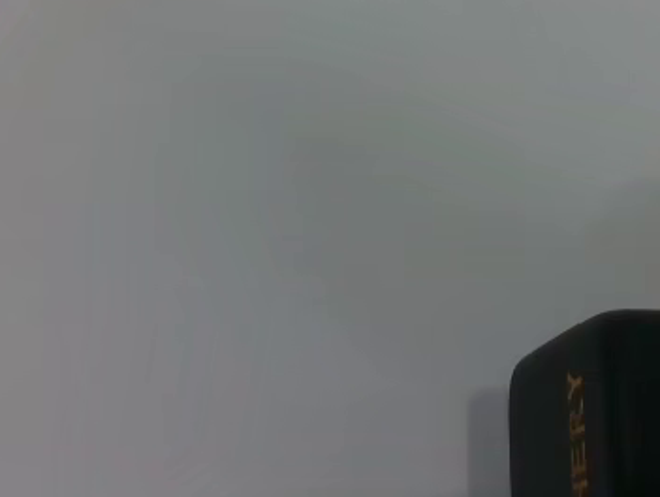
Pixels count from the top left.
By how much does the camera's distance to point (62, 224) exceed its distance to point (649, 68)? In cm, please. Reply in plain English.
by 4.7 centimeters

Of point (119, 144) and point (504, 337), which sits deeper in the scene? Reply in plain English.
Point (119, 144) is further.

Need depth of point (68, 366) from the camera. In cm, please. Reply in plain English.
Maybe 34.8 centimeters.

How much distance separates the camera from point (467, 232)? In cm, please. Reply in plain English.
Roughly 31.9 centimeters from the viewpoint.

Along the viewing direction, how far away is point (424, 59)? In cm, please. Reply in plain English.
It's 33.8 centimeters away.

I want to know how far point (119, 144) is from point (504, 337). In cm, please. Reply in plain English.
Around 13.8 centimeters.

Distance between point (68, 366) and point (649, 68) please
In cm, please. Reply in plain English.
Roughly 19.0 centimeters.

